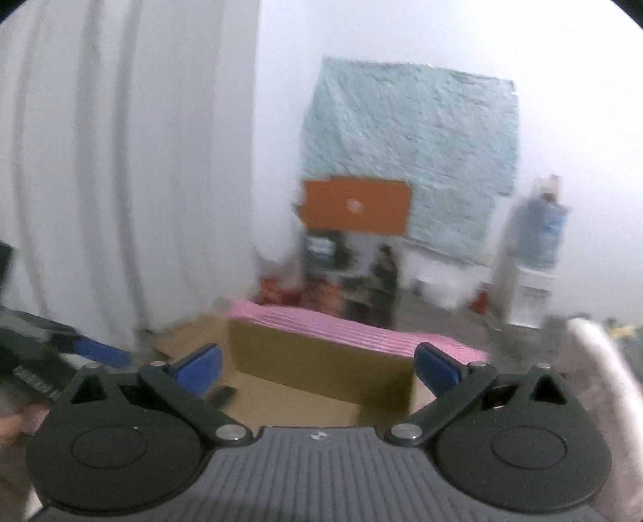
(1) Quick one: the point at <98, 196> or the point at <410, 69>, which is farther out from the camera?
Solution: point at <410, 69>
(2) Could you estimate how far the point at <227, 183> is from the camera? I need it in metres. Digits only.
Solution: 1.45
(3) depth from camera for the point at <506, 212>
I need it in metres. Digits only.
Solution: 1.47
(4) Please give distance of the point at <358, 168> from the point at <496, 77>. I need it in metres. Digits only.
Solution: 1.04
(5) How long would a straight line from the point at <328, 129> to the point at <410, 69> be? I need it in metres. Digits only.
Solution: 0.64
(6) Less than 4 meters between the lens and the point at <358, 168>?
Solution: Yes
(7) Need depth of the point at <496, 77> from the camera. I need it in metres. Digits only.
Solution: 1.21
